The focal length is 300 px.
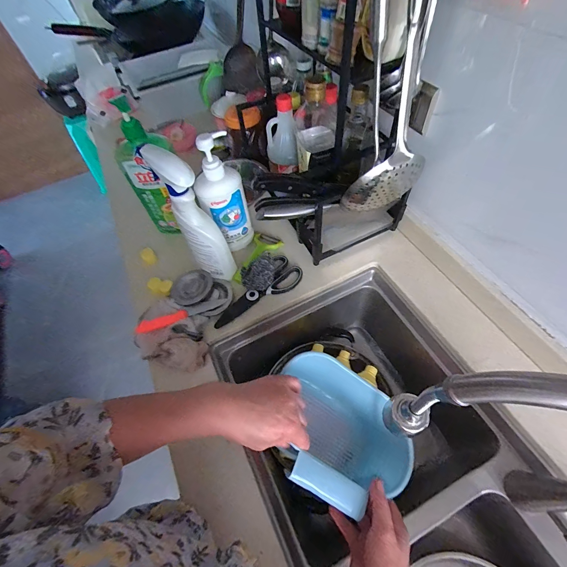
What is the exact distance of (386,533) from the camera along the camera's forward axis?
342mm

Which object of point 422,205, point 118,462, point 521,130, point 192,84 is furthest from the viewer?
point 192,84

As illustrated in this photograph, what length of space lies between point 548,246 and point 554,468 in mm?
324

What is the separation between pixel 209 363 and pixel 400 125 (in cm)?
48.5

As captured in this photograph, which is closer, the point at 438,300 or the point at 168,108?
the point at 438,300

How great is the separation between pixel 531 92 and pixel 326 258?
413mm

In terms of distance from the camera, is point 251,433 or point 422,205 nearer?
point 251,433

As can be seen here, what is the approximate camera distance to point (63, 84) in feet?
5.253

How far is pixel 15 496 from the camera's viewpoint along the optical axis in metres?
0.231

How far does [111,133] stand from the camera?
3.459 feet

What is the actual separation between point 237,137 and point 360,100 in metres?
0.355

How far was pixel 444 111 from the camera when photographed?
0.506m

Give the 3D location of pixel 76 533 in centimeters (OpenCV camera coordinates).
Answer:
(-15.7, 18.9, 22.5)

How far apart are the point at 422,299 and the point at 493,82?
0.366 meters

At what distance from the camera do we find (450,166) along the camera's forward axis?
0.551 meters

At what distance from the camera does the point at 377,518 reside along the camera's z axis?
35.4 cm

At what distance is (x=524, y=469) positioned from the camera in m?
0.431

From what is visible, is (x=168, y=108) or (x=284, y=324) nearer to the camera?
(x=284, y=324)

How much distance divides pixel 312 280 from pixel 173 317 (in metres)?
0.285

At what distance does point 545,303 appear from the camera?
470mm

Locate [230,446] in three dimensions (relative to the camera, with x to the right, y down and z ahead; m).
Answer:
(-0.081, 0.249, 0.453)

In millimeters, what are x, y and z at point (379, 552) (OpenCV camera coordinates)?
(107, 300, 330)

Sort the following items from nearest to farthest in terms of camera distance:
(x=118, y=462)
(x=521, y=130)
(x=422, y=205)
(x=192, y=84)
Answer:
(x=118, y=462) < (x=521, y=130) < (x=422, y=205) < (x=192, y=84)
